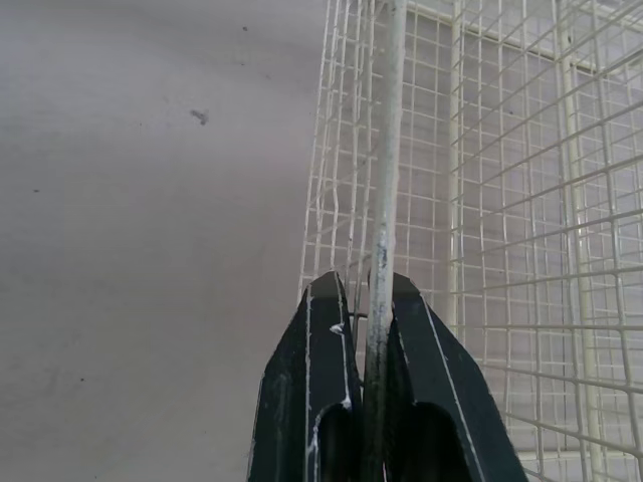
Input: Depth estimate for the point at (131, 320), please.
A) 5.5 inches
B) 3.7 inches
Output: A
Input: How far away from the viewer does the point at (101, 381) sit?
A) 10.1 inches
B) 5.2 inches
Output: B
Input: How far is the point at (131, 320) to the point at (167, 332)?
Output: 0.5 inches
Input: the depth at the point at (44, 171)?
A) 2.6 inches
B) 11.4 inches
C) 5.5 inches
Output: C
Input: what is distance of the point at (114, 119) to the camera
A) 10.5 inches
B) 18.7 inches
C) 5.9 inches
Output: C
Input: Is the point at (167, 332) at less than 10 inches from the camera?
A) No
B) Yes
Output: B
